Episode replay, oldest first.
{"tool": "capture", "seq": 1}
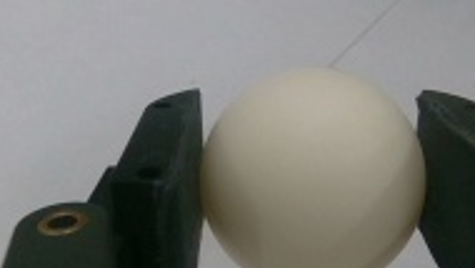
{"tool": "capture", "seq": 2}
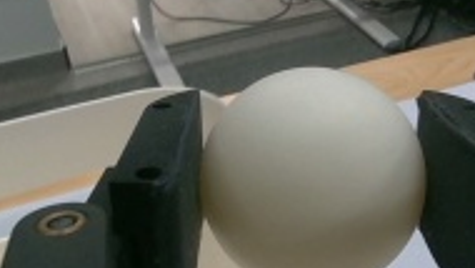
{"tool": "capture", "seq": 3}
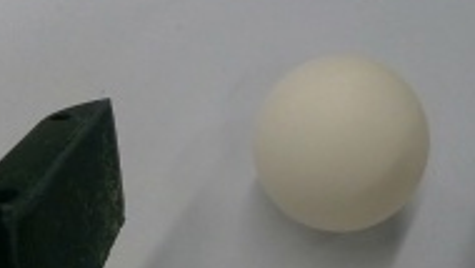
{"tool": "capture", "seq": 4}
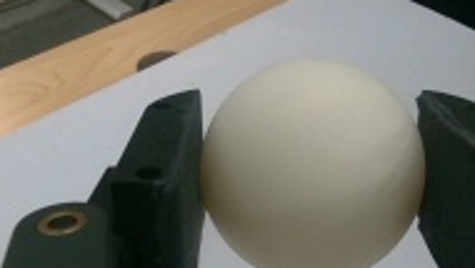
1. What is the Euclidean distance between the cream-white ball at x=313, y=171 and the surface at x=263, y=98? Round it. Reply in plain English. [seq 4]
About 2 centimetres apart.
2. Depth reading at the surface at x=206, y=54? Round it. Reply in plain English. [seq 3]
Somewhere near 16 centimetres.
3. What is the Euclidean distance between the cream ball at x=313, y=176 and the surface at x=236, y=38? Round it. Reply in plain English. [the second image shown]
191 centimetres
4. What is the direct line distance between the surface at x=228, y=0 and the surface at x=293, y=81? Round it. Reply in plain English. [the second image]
Somewhere around 218 centimetres.
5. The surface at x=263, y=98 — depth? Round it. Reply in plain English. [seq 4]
Depth: 11 centimetres.
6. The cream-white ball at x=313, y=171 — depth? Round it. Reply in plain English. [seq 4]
Maybe 10 centimetres.
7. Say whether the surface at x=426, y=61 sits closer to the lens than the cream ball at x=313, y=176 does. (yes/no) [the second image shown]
no
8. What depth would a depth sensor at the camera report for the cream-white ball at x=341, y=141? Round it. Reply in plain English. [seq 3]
Depth: 10 centimetres.
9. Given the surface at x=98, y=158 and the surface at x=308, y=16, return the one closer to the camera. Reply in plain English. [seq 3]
I'd say the surface at x=98, y=158.
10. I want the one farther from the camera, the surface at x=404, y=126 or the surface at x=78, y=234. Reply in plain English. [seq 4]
The surface at x=404, y=126, it's more distant.
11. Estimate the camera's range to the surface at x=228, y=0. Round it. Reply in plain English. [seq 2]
222 centimetres or so.
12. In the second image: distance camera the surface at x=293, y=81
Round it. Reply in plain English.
That's 11 centimetres.
